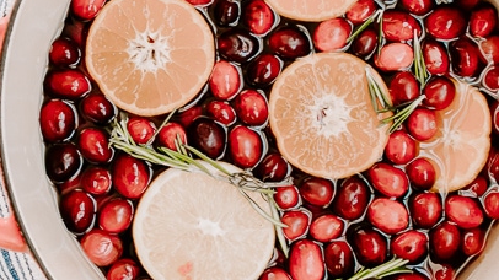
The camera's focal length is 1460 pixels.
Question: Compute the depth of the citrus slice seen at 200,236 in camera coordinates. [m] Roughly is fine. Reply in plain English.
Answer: The depth is 0.70 meters.

